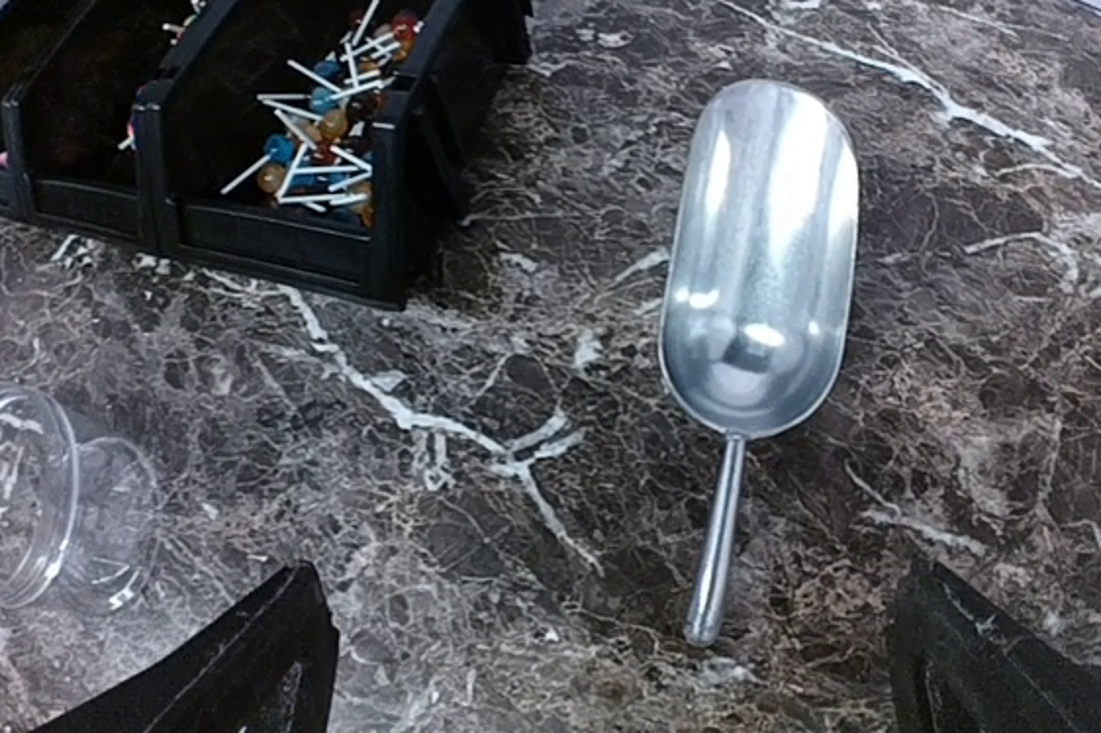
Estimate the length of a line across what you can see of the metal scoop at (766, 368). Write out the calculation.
True size ≈ 5.5 cm
Edge pixels: (660, 352), (835, 379)
Size in pixels = √((835 - 660)² + (379 - 352)²) = 177 px
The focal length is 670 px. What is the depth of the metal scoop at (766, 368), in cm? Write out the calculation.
Depth = focal length × true size / size in pixels = 670 × 5.5 / 177 = 20.8 cm
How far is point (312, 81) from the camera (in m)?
0.299
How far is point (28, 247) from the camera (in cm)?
28.9
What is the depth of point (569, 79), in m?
0.309
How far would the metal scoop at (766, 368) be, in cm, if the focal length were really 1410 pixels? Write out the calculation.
Depth = focal length × true size / size in pixels = 1410 × 5.5 / 177 = 43.8 cm
